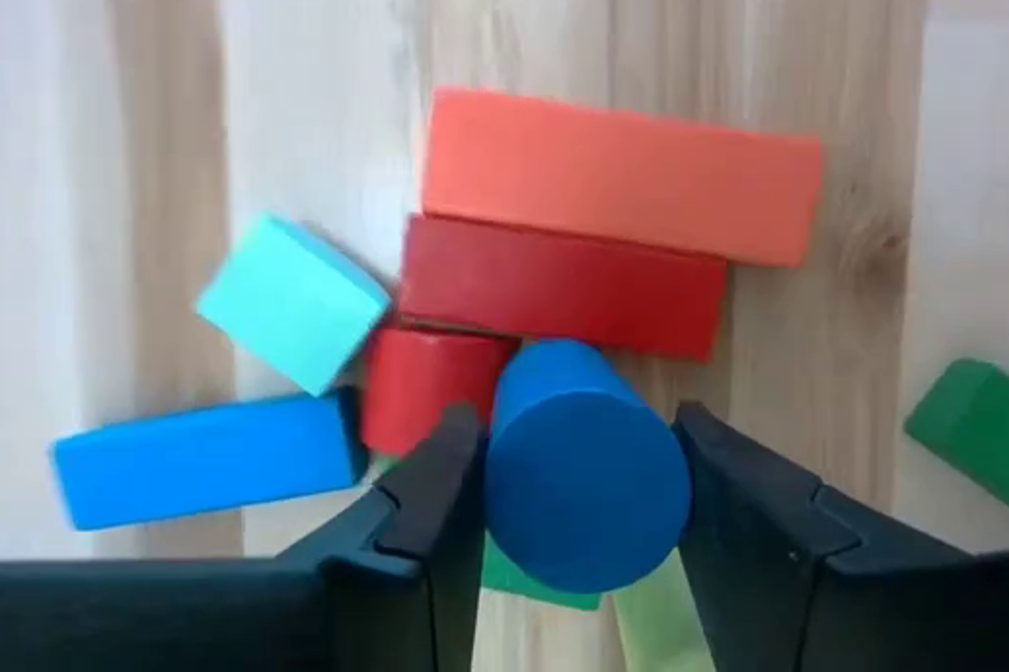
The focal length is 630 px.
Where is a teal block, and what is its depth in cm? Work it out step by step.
Location: (295, 300)
Edges: (231, 256), (357, 347)
Apparent size = √((357 − 231)² + (347 − 256)²) = 155 px
True size ≈ 3.6 cm
Depth = focal length × true size / apparent size = 630 × 3.6 / 155 = 14.6 cm
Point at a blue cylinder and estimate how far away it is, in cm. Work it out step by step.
Location: (589, 474)
Edges: (499, 543), (645, 405)
Apparent size = √((645 − 499)² + (543 − 405)²) = 201 px
True size ≈ 2.9 cm
Depth = focal length × true size / apparent size = 630 × 2.9 / 201 = 9.1 cm
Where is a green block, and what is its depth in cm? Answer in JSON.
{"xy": [982, 421], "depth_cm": 14.9}
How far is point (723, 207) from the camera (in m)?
0.143
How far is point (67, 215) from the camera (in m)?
0.165
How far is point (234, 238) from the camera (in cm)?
16.4
